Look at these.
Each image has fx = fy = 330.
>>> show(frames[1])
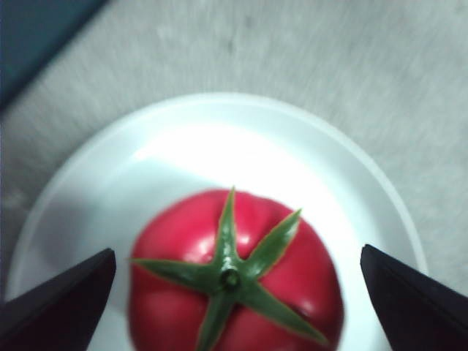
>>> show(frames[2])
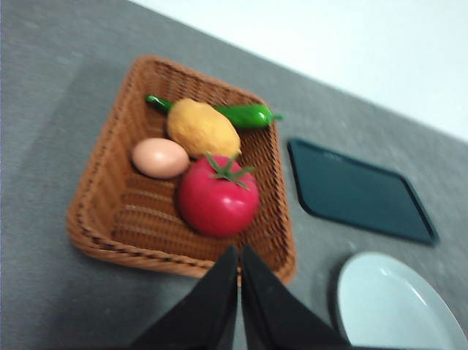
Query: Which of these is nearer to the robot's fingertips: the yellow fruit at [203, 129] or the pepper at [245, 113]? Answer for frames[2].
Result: The yellow fruit.
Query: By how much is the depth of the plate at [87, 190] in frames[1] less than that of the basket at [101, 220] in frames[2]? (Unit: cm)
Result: 12.3cm.
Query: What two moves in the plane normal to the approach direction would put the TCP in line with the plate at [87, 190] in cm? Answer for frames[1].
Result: 7.5cm left, 0.7cm up.
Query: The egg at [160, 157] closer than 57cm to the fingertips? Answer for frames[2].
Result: Yes.
